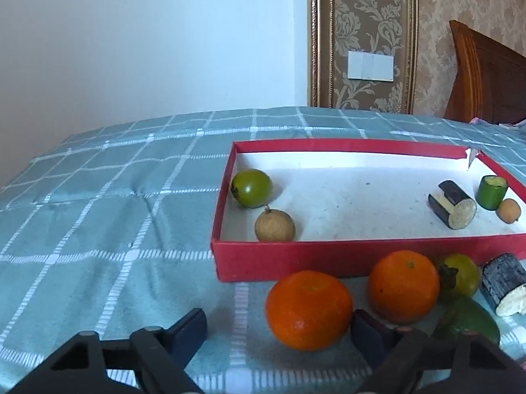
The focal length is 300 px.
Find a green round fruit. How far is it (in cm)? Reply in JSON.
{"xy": [252, 188], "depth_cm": 24.9}
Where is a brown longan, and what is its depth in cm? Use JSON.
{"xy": [275, 226], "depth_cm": 20.5}
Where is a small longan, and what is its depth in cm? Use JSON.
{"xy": [508, 211], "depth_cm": 24.0}
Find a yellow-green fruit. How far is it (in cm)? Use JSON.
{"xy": [461, 274], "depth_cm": 15.8}
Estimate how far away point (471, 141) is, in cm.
48.8
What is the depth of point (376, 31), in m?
0.727
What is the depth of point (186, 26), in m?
0.648
